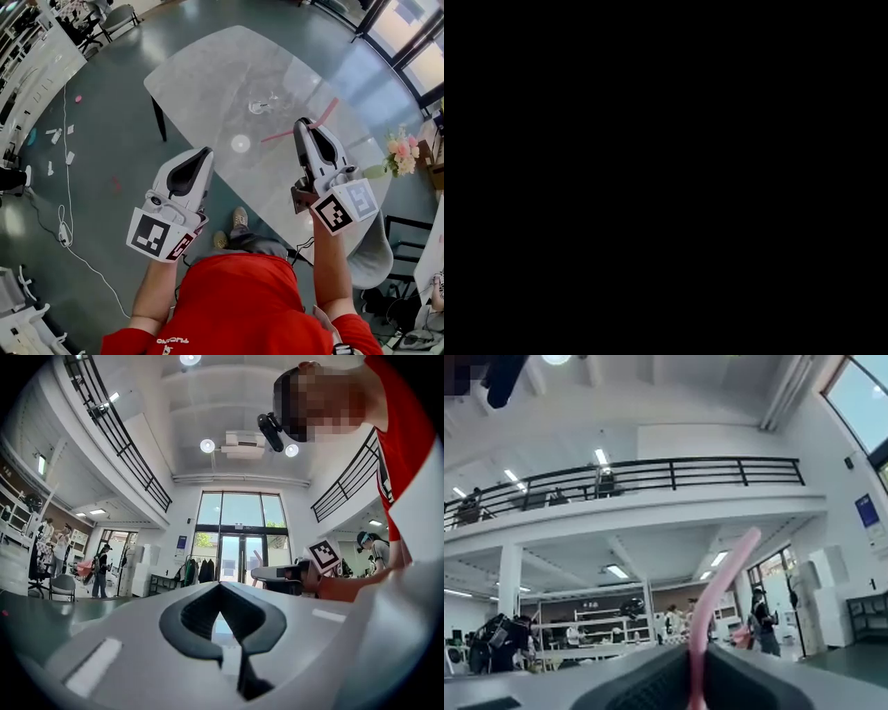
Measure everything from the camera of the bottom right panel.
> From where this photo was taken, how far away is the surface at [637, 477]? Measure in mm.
3559 millimeters
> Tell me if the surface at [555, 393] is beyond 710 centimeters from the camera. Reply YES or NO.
NO
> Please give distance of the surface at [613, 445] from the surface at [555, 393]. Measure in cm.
207.6 centimeters
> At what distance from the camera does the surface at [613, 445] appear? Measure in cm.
547.3 centimeters
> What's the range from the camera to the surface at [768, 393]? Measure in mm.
4159 millimeters
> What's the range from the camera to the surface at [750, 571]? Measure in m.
6.300 meters
